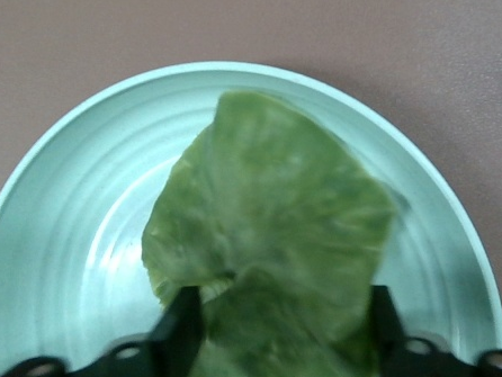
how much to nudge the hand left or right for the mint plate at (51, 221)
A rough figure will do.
left: 10 centimetres
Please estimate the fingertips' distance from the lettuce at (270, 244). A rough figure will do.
3 centimetres
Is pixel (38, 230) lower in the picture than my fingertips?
no
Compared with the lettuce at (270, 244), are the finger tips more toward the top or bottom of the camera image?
bottom
